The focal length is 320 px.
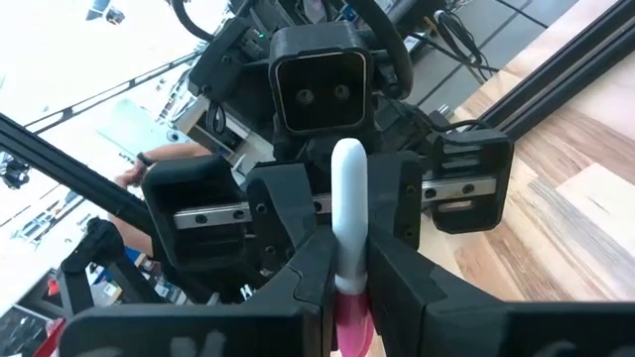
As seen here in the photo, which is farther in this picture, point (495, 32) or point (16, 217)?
point (16, 217)

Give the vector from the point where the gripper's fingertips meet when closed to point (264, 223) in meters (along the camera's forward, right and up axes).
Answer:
(0.047, -0.037, -0.003)

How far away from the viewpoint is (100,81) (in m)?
3.446

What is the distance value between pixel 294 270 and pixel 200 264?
0.124m

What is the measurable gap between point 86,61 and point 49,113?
674 millimetres

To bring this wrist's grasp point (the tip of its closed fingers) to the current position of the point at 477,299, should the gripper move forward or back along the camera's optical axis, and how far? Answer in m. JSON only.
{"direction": "back", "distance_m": 0.051}

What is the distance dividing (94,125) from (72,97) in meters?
0.362

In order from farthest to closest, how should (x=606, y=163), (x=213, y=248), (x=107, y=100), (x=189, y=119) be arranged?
1. (x=189, y=119)
2. (x=107, y=100)
3. (x=606, y=163)
4. (x=213, y=248)

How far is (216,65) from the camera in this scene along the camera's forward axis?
0.210 metres

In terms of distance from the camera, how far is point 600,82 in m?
0.373

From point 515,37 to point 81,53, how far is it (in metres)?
3.966

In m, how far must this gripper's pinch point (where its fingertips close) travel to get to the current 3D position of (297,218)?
0.034

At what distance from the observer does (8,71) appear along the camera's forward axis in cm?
291.4

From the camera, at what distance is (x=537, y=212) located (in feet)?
1.109

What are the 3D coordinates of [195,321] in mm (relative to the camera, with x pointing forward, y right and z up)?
(35, -14, -16)

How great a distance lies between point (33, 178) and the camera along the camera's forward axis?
14.514 ft

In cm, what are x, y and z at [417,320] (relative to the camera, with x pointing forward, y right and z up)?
(6.3, 1.9, -2.8)

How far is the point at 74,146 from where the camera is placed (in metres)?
3.378

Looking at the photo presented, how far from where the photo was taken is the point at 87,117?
3.476m

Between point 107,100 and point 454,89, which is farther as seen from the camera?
point 107,100

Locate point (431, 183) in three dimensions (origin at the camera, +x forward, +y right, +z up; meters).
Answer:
(0.171, 0.060, -0.002)

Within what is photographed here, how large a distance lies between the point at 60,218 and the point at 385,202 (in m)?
5.839

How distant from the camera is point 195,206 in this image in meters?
0.174

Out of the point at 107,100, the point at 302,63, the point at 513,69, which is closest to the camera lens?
the point at 302,63

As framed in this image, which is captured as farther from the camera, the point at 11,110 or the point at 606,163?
the point at 11,110

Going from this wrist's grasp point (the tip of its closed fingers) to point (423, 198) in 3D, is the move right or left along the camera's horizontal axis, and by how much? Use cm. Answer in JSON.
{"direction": "right", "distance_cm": 4.5}

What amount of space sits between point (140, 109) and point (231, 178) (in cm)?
428.0
